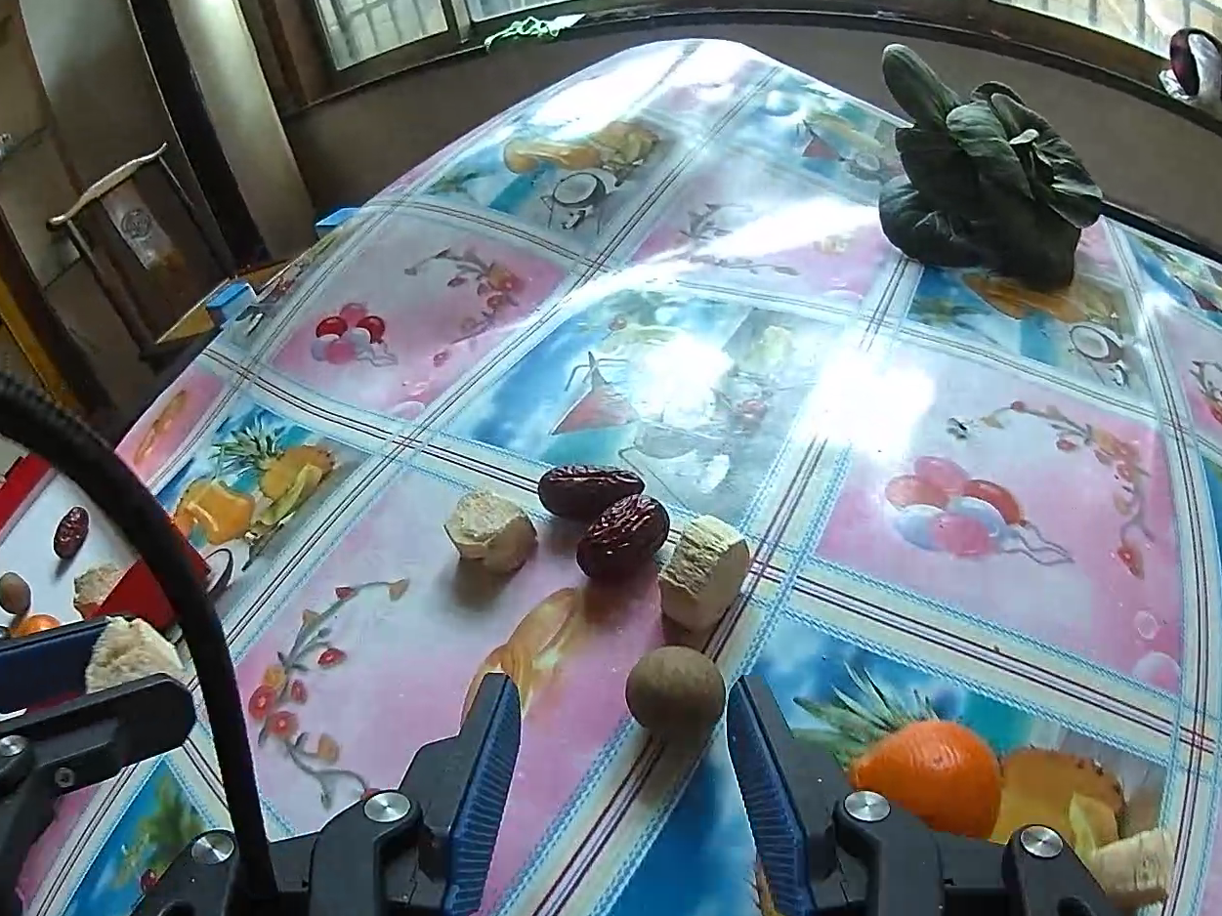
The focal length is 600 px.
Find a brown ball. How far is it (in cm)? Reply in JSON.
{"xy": [674, 690], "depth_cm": 13.1}
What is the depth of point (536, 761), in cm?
14.4
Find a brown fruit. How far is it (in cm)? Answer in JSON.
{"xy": [576, 492], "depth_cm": 18.2}
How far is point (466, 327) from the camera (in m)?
0.286
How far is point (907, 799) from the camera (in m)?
0.097
